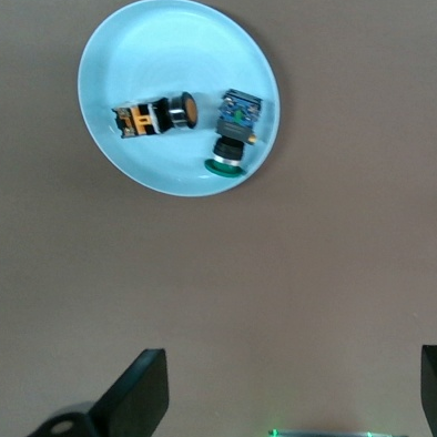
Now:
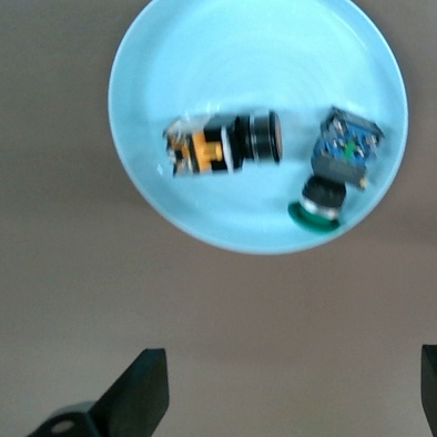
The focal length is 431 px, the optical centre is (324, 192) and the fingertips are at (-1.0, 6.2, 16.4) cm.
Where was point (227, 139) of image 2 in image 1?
[153, 111]
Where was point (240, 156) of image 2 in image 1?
[165, 124]
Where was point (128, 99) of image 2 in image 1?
[92, 91]
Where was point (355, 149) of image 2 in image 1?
[242, 115]
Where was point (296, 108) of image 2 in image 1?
[206, 91]
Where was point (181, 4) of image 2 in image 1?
[121, 27]
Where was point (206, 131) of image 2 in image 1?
[139, 105]
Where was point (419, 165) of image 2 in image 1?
[298, 130]
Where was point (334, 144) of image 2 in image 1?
[227, 112]
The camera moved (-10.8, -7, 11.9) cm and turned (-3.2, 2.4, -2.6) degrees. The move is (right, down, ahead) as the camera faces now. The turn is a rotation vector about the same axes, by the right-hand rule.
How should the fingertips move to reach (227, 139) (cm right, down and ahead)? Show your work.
In image 1: (153, 111)
Lens distortion: small
With the camera's turn undone = (153, 111) rotated by (3.2, -2.4, 2.6) degrees = (134, 76)
Disparity in x = 134 - 227 = -93 px
Pixels from centre = 134 - 324 = -190 px
Depth = (focal length × move right - pixels from centre × move ahead) / disparity = (431 × (-10.8) - (-190) × 11.9) / (-93) = (-4654.8 - (-2261)) / (-93) = -2393.8 / (-93) = 25.7 cm
Right of the camera = (x - centre x) × depth / focal length = (227 - 324) × 25.7 / 431 = -5.8 cm
Down from the camera = (y - centre y) × depth / focal length = (139 - 192) × 25.7 / 431 = -3.2 cm
From the fingertips = (right, down, depth) - fingertips = (-5.8, -3.2, 25.7) - (-1.0, 6.2, 16.4) = (-4.8, -9.4, 9.3) cm
Would the fingertips close on that exact spot? no
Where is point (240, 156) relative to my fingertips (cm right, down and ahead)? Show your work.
In image 1: (165, 124)
Lens distortion: small
With the camera's turn undone = (165, 124) rotated by (3.2, -2.4, 2.6) degrees = (146, 90)
Disparity in x = 146 - 240 = -94 px
Pixels from centre = 146 - 324 = -178 px
Depth = (focal length × move right - pixels from centre × move ahead) / disparity = (431 × (-10.8) - (-178) × 11.9) / (-94) = (-4654.8 - (-2118.2)) / (-94) = -2536.6 / (-94) = 27.0 cm
Right of the camera = (x - centre x) × depth / focal length = (240 - 324) × 27.0 / 431 = -5.3 cm
Down from the camera = (y - centre y) × depth / focal length = (156 - 192) × 27.0 / 431 = -2.3 cm
From the fingertips = (right, down, depth) - fingertips = (-5.3, -2.3, 27.0) - (-1.0, 6.2, 16.4) = (-4.3, -8.5, 10.6) cm
Would the fingertips close on that exact spot? no
